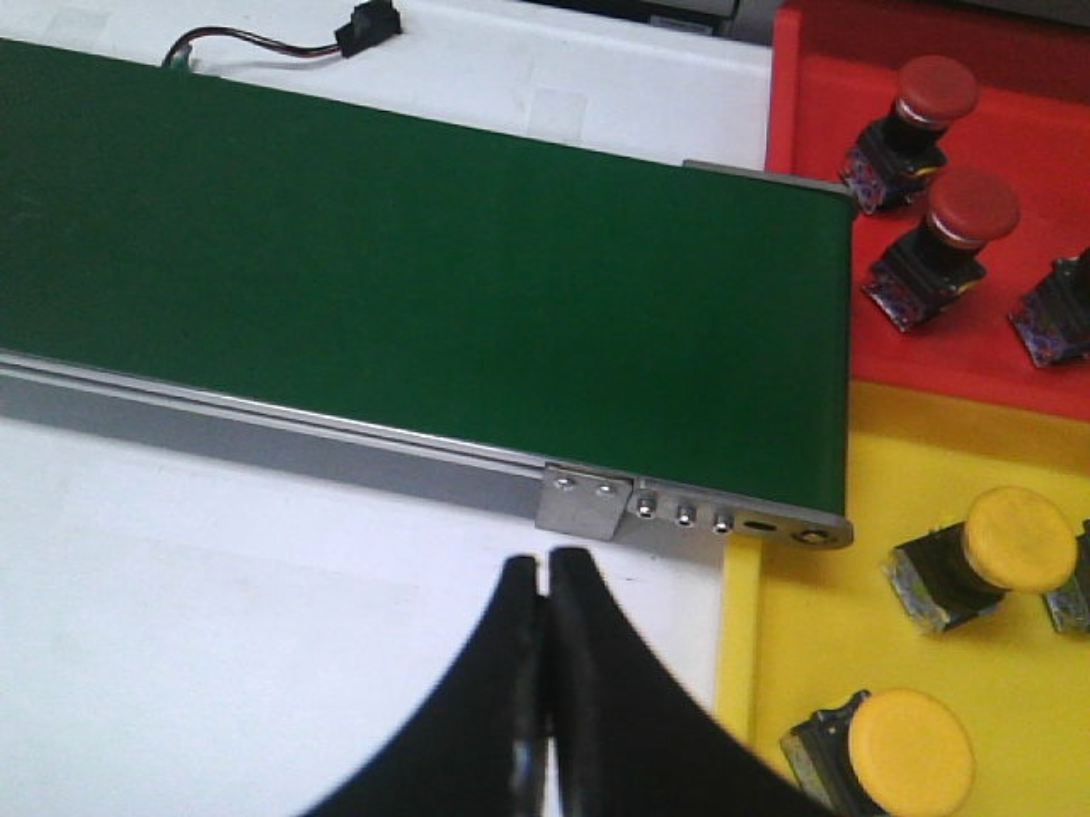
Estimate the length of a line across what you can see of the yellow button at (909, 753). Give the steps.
Actual span: about 3.7 cm
Edge pixels: (849, 753), (971, 753)
Span in pixels = 971 - 849 = 122 px
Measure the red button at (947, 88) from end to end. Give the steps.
Actual span: about 3.6 cm
Edge pixels: (900, 88), (978, 88)
Span in pixels = 978 - 900 = 78 px
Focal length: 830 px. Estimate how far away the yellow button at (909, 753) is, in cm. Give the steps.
Depth = focal length * actual span / span in pixels = 830 * 3.7 / 122 = 25.2 cm
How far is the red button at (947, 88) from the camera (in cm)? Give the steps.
Depth = focal length * actual span / span in pixels = 830 * 3.6 / 78 = 38.3 cm
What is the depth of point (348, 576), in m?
0.35
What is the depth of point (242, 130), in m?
0.37
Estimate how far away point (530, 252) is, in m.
0.35
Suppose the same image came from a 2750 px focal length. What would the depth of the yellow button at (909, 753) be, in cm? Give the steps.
Depth = focal length * actual span / span in pixels = 2750 * 3.7 / 122 = 83.4 cm
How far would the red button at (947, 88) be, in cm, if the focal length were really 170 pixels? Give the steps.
Depth = focal length * actual span / span in pixels = 170 * 3.6 / 78 = 7.8 cm
